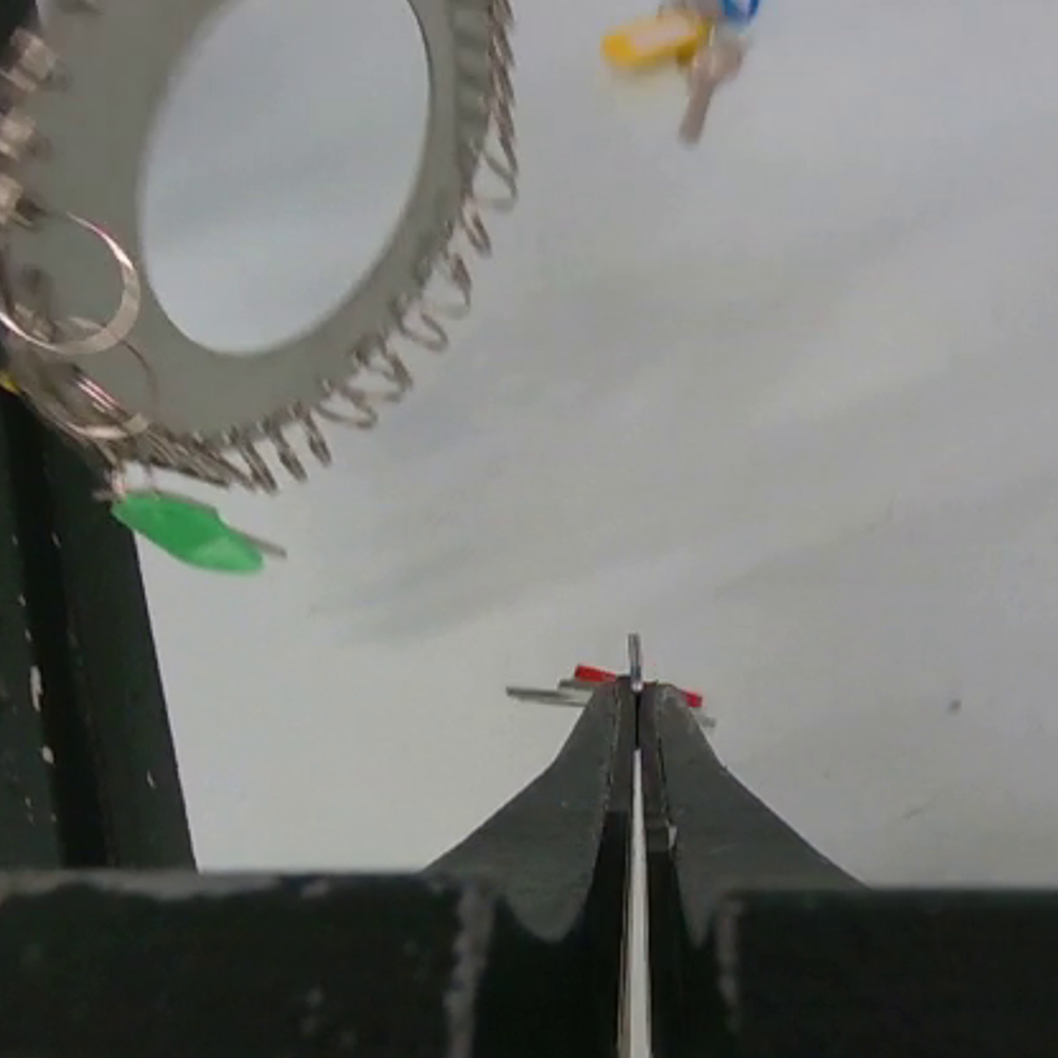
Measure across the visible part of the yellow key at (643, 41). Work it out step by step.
Real size ≈ 4.5 cm
Edge pixels: (603, 48), (711, 32)
Size in the image = √((711 - 603)² + (48 - 32)²) = 109 px
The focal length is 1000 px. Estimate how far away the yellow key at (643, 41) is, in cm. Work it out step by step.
Depth = focal length · real size / size in the image = 1000 · 4.5 / 109 = 41.3 cm
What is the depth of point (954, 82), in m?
0.39
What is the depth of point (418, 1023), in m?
0.03
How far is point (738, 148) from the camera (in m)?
0.39
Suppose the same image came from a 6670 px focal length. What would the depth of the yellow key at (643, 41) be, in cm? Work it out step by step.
Depth = focal length · real size / size in the image = 6670 · 4.5 / 109 = 275.4 cm
